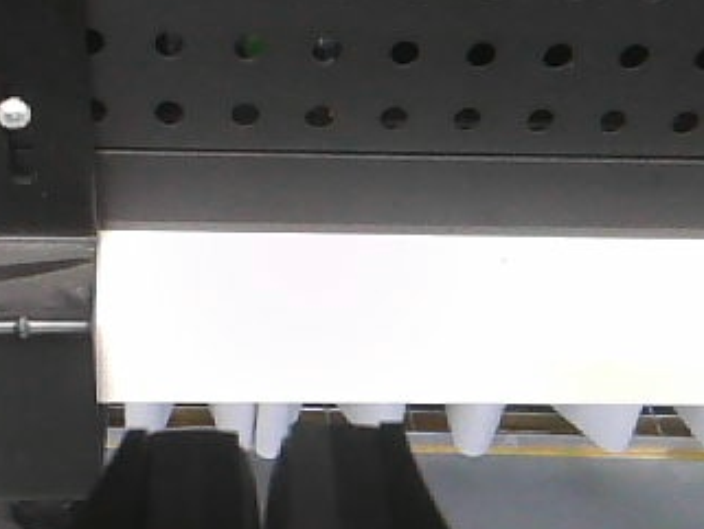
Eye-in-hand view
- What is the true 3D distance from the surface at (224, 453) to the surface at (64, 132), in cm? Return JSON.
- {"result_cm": 13.9}
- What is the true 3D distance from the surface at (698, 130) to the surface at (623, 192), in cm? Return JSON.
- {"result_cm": 2.1}
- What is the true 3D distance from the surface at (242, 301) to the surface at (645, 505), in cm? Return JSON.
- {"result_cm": 116.9}
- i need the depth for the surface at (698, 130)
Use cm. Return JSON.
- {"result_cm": 24.9}
